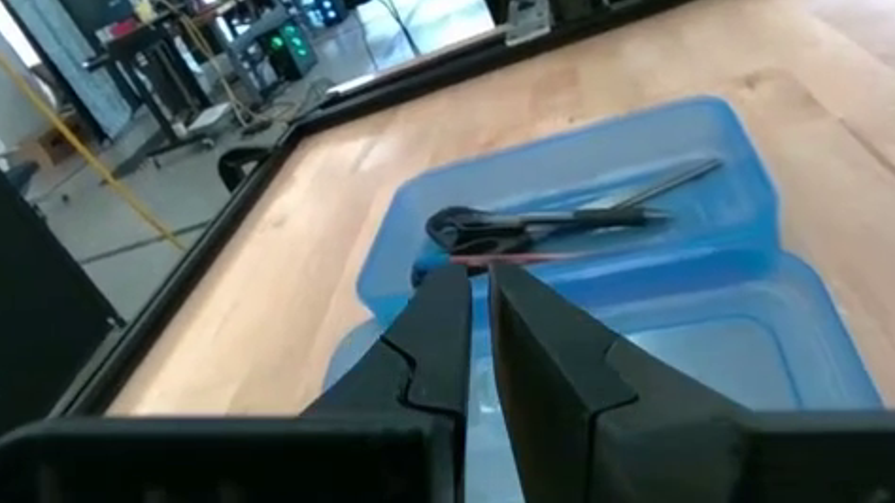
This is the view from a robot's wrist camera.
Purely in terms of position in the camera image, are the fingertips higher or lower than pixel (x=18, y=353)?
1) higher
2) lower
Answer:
1
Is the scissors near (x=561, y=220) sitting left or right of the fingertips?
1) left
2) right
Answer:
2
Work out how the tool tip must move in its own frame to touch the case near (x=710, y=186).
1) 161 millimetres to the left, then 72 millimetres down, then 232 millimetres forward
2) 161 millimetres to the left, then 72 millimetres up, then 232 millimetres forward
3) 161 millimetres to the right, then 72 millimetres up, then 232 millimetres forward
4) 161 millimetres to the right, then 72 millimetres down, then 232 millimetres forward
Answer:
4
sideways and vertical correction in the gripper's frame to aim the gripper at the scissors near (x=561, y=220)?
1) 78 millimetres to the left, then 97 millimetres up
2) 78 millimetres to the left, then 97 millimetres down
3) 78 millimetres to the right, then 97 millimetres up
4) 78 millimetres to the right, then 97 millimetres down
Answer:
4
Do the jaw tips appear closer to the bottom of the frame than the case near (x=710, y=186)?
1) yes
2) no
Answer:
1
